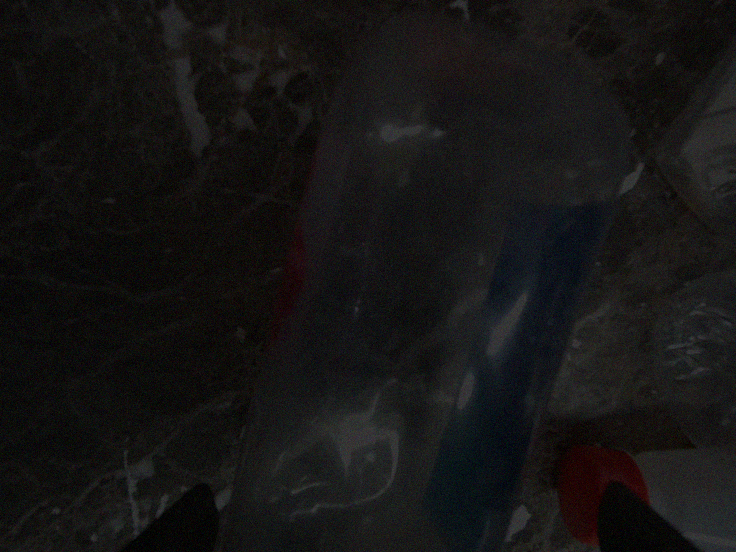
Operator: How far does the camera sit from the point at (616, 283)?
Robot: 14.2 centimetres
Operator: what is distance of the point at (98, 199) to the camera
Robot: 12.4 centimetres
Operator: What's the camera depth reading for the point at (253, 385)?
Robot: 13.5 centimetres
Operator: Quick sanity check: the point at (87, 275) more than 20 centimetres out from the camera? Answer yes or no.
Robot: No
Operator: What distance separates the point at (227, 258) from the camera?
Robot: 12.9 centimetres
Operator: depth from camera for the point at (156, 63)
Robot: 12.1 centimetres
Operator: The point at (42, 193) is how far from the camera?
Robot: 12.3 centimetres
